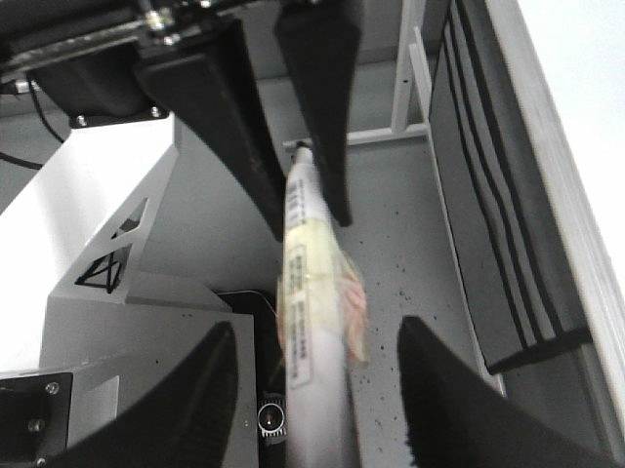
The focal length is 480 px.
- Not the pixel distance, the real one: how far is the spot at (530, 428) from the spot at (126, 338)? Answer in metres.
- Close to 0.567 metres.
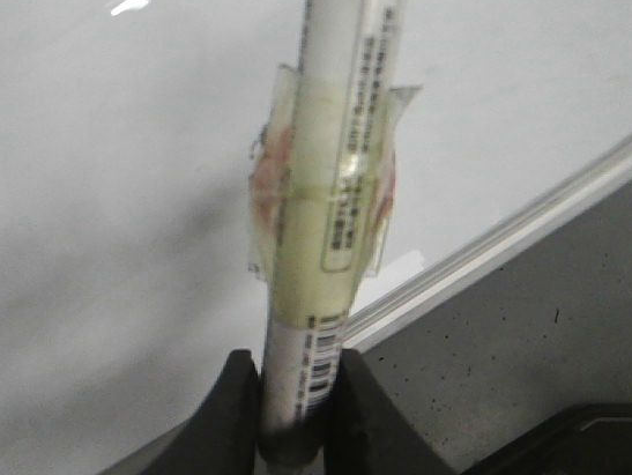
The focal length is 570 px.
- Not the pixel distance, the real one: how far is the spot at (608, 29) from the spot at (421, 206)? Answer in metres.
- Close to 0.096 metres.
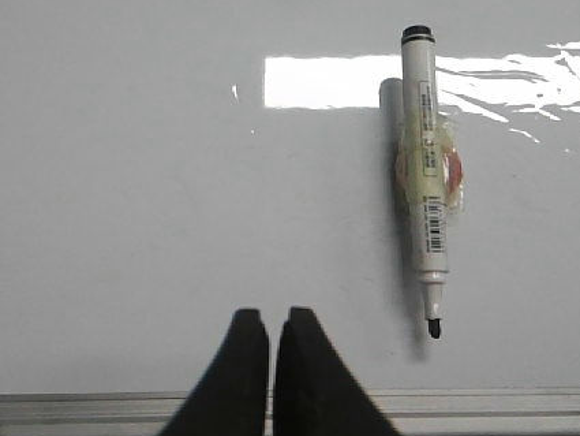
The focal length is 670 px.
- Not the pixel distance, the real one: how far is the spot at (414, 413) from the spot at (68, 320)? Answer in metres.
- Close to 0.147 metres.
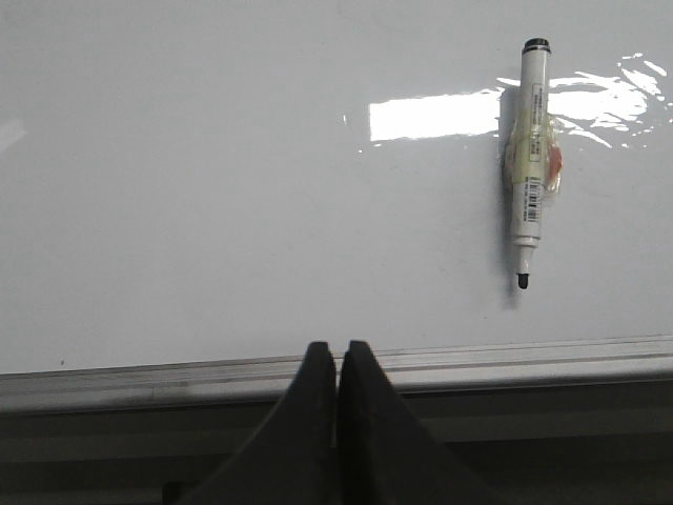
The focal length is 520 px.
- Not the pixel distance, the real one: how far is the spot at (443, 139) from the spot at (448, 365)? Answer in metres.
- Close to 0.127 metres.
